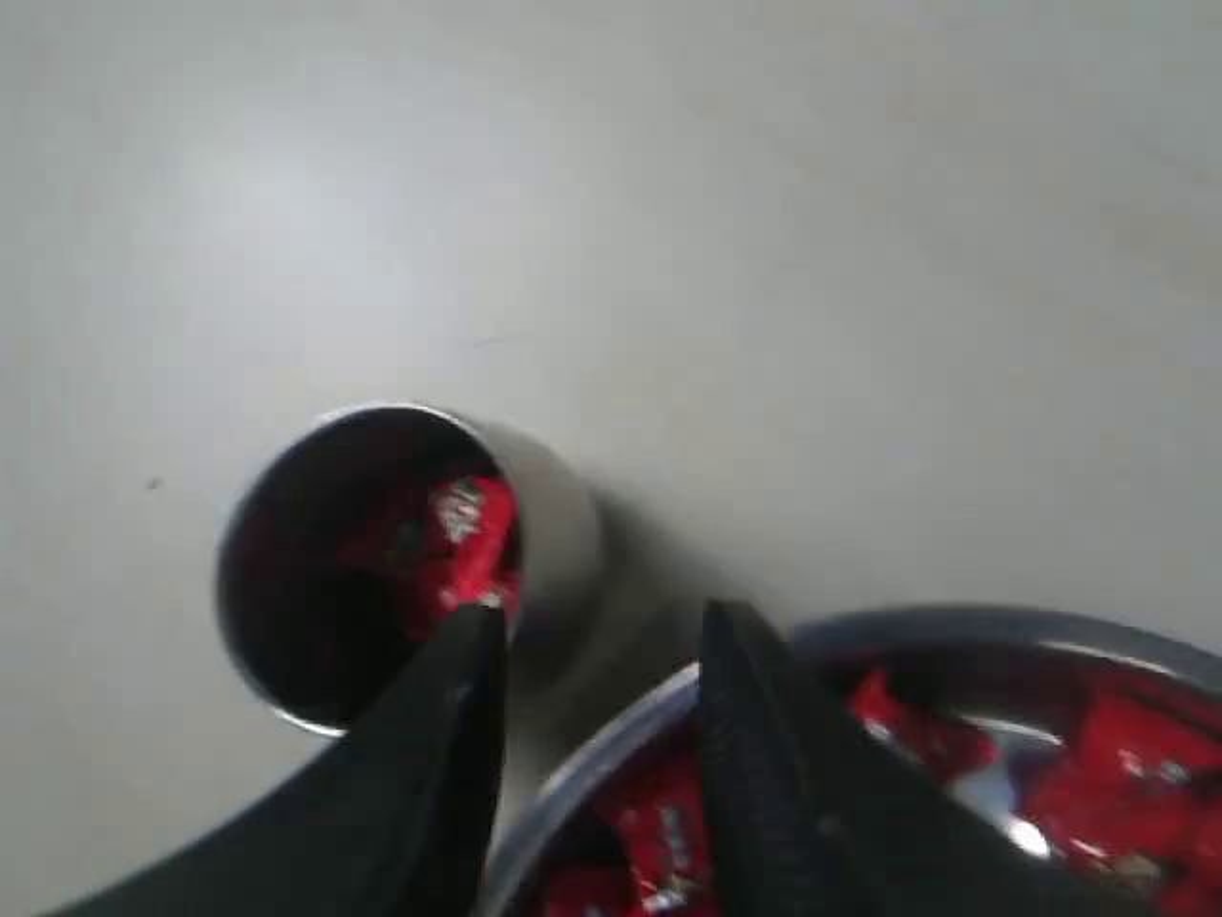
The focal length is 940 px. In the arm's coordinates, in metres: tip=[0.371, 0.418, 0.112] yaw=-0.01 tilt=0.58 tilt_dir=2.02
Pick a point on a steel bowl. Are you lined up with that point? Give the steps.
Steel bowl: at (1012, 669)
Going straight down, the gripper lands at: (731, 620)
Offset right in the picture ≈ 0.062 m
Offset up in the picture ≈ -0.006 m
Picture right, in the arm's axes = (cos(yaw), sin(yaw)) = (cos(-0.01), sin(-0.01)) = (1.000, -0.010)
Picture up, in the arm's axes = (-sin(yaw), cos(yaw)) = (0.010, 1.000)
Move = offset right × picture right + offset up × picture up = 0.062 × (1.000, -0.010) + (-0.006) × (0.010, 1.000) = (0.062, -0.007) m
Target = tip + move = (0.371, 0.418) + (0.062, -0.007) = (0.433, 0.411) m
Distance to move = √(0.062² + (-0.007)²) = 0.062 m
Lined up (within 0.02 m)? 0.062 ≥ 0.02, so no
